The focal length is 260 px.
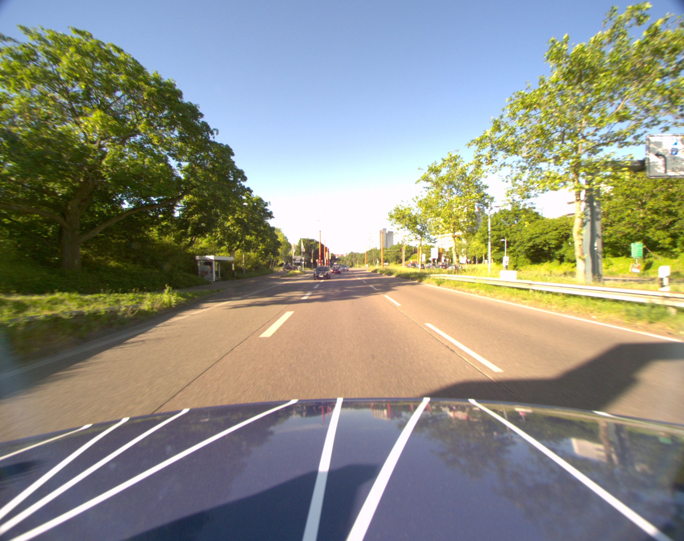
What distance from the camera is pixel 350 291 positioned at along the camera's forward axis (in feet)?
51.4

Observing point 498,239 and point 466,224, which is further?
point 498,239

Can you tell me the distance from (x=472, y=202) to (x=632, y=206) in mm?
22953

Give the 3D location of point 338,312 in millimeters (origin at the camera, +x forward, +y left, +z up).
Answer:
(9094, 148, -1493)

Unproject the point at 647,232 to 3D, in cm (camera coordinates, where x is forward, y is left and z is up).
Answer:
(2899, -3430, 428)

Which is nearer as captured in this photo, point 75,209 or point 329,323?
point 329,323

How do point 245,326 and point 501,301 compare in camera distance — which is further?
point 501,301

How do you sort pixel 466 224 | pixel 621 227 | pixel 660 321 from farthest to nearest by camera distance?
pixel 621 227
pixel 466 224
pixel 660 321

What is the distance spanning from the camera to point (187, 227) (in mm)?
17558

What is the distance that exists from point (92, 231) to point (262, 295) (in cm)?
963

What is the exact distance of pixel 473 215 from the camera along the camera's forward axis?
67.8ft

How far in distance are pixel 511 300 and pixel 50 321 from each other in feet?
44.2

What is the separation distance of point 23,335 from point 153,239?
1652 cm

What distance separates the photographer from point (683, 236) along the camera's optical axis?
27.8 metres

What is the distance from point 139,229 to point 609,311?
20721 mm

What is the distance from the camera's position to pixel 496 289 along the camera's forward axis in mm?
11817

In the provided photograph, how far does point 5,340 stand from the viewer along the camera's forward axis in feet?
15.0

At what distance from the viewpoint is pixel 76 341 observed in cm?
561

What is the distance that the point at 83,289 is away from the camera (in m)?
10.9

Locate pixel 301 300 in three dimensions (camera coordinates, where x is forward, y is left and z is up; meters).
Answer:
(12.63, 2.00, -1.46)

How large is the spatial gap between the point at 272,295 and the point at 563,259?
4908 cm

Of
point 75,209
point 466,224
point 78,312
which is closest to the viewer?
point 78,312

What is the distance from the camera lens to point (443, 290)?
14557mm
